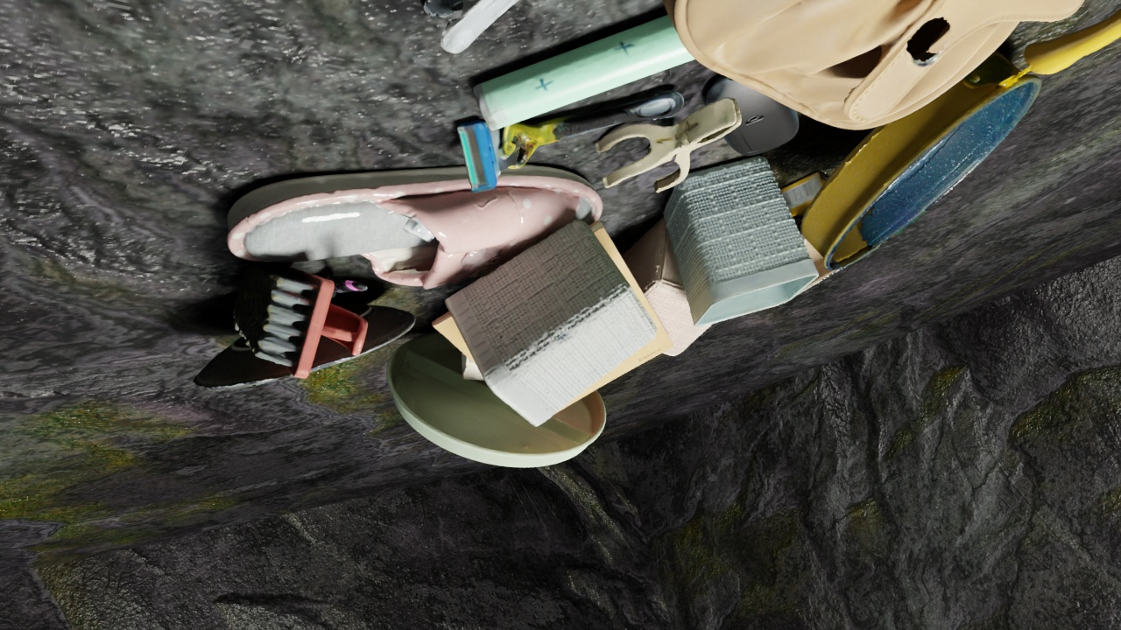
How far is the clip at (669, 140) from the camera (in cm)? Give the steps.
Endpoints: (597, 151), (741, 113)
True size ≈ 9.8 cm
Apparent size = √((741 − 597)² + (151 − 113)²) = 149 px
Focal length ≈ 800 px
Depth = focal length × true size / apparent size = 800 × 9.8 / 149 = 52.6 cm
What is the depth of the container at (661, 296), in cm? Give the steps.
Endpoints: (642, 236), (689, 346)
True size ≈ 11.4 cm
Apparent size = √((689 − 642)² + (346 − 236)²) = 120 px
Depth = focal length × true size / apparent size = 800 × 11.4 / 120 = 76.0 cm
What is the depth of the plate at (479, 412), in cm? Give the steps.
Endpoints: (387, 364), (595, 440)
True size ≈ 22.8 cm
Apparent size = √((595 − 387)² + (440 − 364)²) = 221 px
Depth = focal length × true size / apparent size = 800 × 22.8 / 221 = 82.5 cm
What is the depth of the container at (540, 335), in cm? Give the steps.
Endpoints: (479, 371), (632, 278)
True size ≈ 12.8 cm
Apparent size = √((632 − 479)² + (371 − 278)²) = 179 px
Depth = focal length × true size / apparent size = 800 × 12.8 / 179 = 57.2 cm
